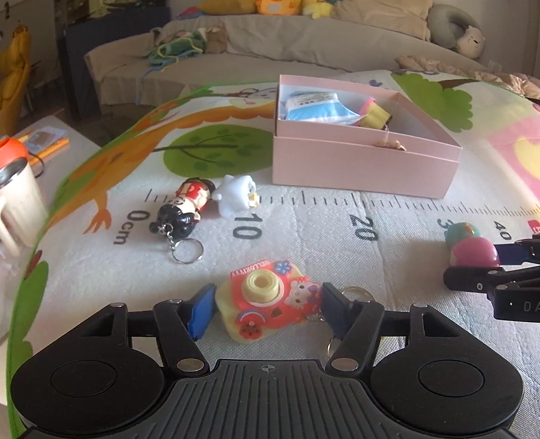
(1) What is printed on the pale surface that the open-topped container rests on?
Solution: It has colourful leaf-like shapes along with rows of small black tick marks and numbers.
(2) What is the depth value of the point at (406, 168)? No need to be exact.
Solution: 0.23 m.
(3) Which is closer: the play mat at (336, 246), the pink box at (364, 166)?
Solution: The play mat.
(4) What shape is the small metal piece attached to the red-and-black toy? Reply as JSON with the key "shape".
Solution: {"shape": "ring"}
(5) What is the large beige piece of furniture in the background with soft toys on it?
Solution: It looks like a sofa.
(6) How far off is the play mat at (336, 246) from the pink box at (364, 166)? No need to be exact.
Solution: 0.09 m.
